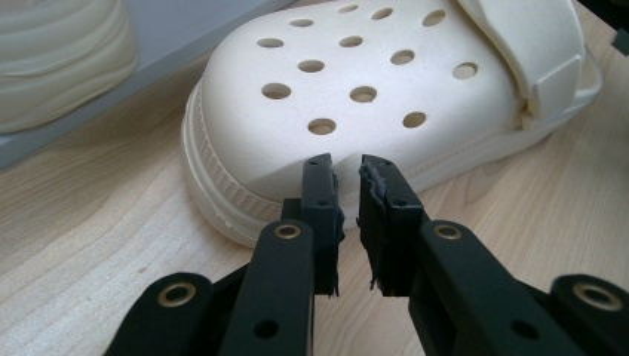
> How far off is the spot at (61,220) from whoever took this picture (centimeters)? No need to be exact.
13cm
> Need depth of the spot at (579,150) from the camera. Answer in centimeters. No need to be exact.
25cm
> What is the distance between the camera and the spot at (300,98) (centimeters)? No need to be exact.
10cm
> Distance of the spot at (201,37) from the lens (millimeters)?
179mm
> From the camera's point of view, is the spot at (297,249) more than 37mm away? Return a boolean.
True
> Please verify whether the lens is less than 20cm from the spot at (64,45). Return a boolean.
True
